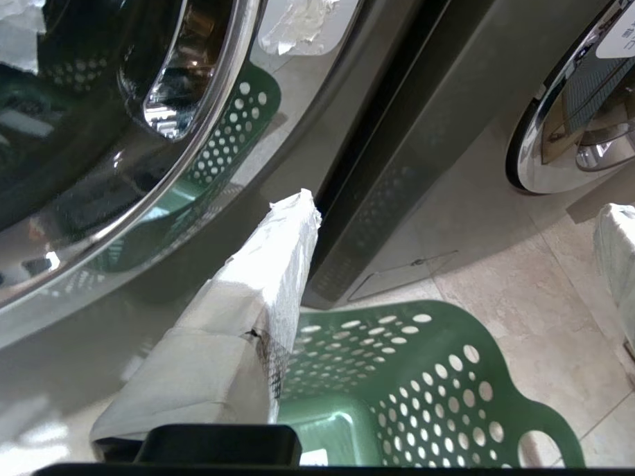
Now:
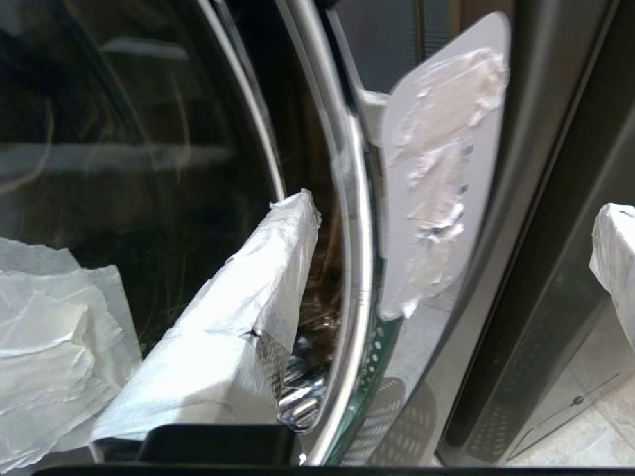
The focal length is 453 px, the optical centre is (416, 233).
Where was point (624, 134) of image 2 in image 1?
[493, 13]
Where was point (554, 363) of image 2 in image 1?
[402, 214]
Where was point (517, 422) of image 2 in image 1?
[362, 262]
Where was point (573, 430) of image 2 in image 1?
[411, 294]
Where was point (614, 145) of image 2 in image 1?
[483, 19]
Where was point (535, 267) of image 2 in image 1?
[402, 114]
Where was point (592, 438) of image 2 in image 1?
hidden
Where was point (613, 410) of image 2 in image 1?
[447, 286]
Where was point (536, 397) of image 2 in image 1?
[381, 242]
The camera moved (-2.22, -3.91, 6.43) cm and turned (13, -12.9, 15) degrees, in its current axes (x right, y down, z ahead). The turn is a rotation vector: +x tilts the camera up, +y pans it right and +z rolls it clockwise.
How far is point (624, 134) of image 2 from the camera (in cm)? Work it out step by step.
In image 1: (493, 13)
Lens distortion: small
Corrected for the turn = (493, 13) rotated by (-13, 12.9, -15) degrees = (545, 96)
Disparity in x = 545 - 624 = -79 px
Pixels from centre = 545 - 416 = 129 px
Depth = (focal length × move right - pixels from centre × move ahead) / disparity = (453 × (-2.22) - 129 × 6.43) / (-79) = (-1005.66 - 829.47) / (-79) = -1835.13 / (-79) = 23.2 cm
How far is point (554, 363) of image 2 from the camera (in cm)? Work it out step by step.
In image 1: (402, 214)
Lens distortion: small
Corrected for the turn = (402, 214) rotated by (-13, 12.9, -15) degrees = (514, 308)
Disparity in y = 308 - 363 = -55 px
Pixels from centre = 308 - 233 = 75 px
Depth = (focal length × move down - pixels from centre × move ahead) / disparity = (453 × (-3.91) - 75 × 6.43) / (-55) = (-1771.23 - 482.25) / (-55) = -2253.48 / (-55) = 41.0 cm
